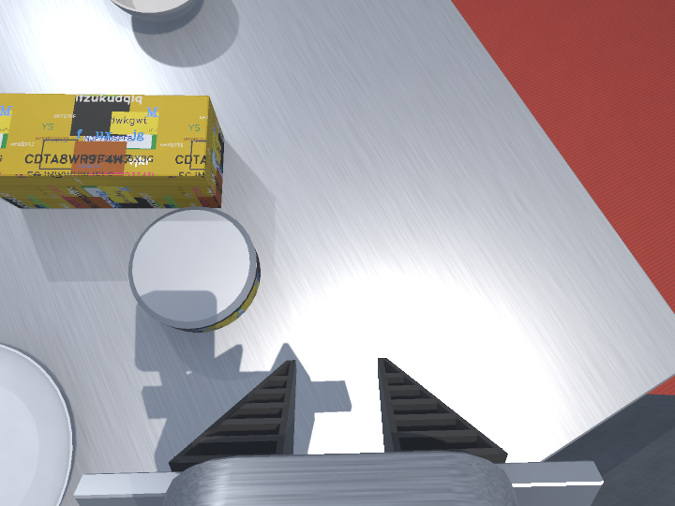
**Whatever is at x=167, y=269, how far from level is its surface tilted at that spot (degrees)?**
0

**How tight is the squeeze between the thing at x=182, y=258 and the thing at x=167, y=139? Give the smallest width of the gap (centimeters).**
1

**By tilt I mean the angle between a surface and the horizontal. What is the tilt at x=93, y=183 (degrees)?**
90

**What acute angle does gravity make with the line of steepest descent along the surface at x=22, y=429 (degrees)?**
90

